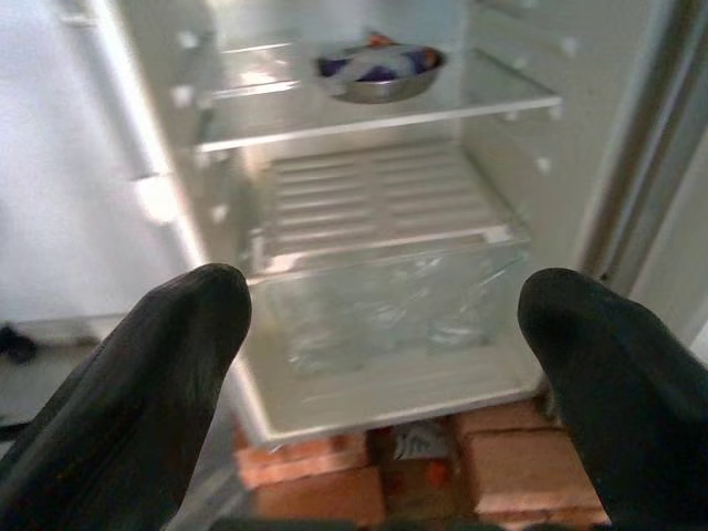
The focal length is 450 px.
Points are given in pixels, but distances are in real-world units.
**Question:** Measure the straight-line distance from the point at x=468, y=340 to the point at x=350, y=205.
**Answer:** About 292 millimetres.

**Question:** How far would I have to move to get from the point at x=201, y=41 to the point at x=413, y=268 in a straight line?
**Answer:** Around 372 millimetres.

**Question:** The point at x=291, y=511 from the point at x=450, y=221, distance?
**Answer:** I'd say 530 millimetres.

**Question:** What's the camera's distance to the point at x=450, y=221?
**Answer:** It's roughly 563 millimetres from the lens.

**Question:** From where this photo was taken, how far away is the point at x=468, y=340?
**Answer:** Close to 713 millimetres.

